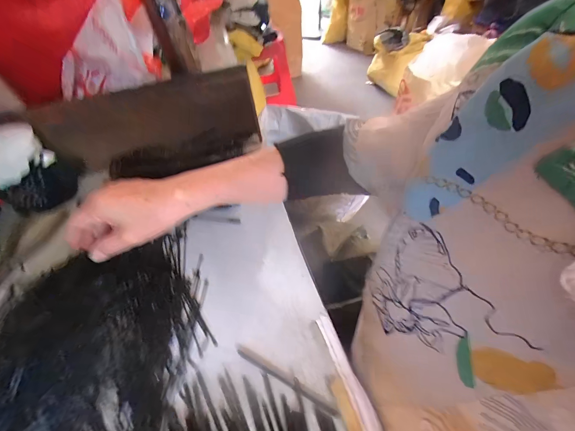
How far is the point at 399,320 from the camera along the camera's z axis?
23.2 centimetres

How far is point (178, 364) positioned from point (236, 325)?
0.061 metres

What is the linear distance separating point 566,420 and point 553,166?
13.9 centimetres

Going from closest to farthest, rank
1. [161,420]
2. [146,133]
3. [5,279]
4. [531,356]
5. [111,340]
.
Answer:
[531,356], [161,420], [111,340], [5,279], [146,133]

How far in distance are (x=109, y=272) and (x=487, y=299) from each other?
14.23 inches

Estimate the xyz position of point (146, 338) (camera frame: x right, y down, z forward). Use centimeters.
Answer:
(-14.2, 12.4, 26.1)

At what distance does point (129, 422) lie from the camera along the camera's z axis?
0.219 m

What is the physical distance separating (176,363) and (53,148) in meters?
0.402

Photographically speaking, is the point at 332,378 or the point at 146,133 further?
the point at 146,133

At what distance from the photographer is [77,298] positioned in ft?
0.936

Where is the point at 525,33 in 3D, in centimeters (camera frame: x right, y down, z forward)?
(13.8, -10.5, 15.1)

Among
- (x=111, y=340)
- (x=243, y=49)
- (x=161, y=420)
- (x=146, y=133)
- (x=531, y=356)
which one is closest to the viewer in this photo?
(x=531, y=356)

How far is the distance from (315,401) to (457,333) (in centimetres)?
12.6

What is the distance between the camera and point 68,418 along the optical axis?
0.731 feet

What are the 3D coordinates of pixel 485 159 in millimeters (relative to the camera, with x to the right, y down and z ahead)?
(129, -36, 169)

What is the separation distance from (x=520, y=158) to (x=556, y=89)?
0.038 meters

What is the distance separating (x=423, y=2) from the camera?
1863mm

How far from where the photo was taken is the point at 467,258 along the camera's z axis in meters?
0.184

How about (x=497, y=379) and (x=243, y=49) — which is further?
(x=243, y=49)

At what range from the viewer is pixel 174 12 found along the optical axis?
482 millimetres

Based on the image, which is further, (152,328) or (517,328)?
(152,328)

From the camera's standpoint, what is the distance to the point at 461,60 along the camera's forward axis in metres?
0.893

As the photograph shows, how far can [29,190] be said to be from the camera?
14.46 inches
